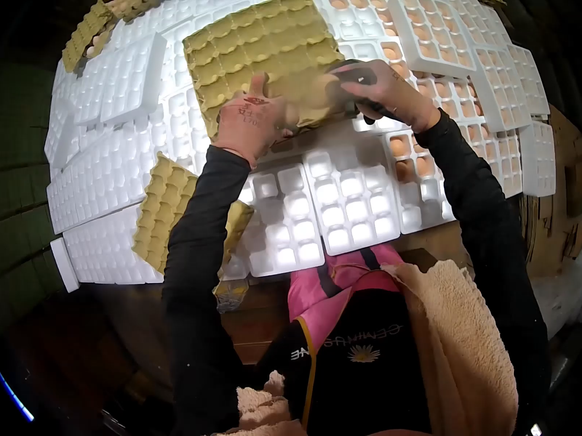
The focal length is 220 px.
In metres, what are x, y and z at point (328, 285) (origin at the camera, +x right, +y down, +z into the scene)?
(0.079, 0.147, 0.462)

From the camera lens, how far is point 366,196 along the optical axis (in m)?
0.478

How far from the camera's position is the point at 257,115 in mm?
258

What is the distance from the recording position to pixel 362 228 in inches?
21.90

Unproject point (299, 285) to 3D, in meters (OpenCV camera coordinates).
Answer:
(0.021, 0.173, 0.554)

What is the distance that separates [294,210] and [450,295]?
1.402 ft

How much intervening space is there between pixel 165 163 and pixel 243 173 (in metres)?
0.319

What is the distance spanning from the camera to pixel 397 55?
0.410m

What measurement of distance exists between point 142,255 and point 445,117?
2.379 feet

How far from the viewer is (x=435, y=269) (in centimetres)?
23.5

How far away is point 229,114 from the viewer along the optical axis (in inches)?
10.17

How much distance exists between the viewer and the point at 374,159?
456 millimetres

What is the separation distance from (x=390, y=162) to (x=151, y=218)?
597mm

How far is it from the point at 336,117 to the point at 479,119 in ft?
1.431

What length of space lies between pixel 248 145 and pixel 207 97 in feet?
0.622

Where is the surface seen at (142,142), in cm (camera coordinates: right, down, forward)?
(-41.8, -20.6, 49.4)

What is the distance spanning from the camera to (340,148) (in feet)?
1.515

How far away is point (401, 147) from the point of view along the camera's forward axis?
473mm
